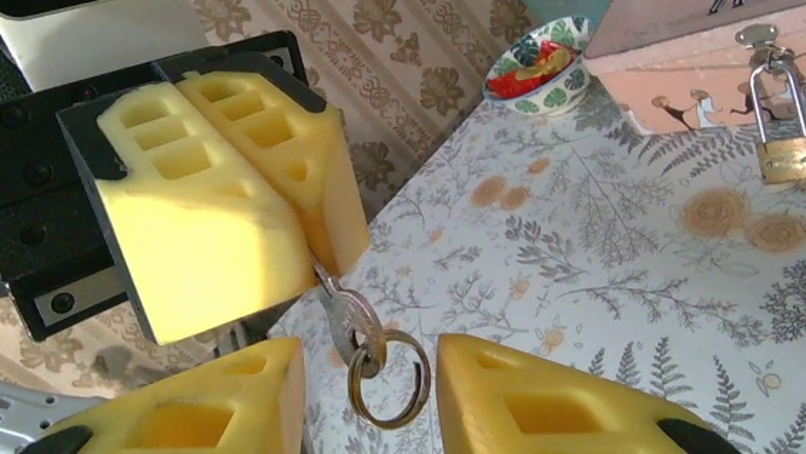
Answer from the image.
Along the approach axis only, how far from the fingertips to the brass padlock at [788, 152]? 22.0 cm
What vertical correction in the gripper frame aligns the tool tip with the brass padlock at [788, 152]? down: 6.5 cm
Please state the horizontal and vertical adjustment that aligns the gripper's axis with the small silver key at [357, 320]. left: 0.2 cm; up: 0.9 cm
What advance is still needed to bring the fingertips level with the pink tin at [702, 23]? 28.6 cm
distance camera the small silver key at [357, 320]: 9.0 cm
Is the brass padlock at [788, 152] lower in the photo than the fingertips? no
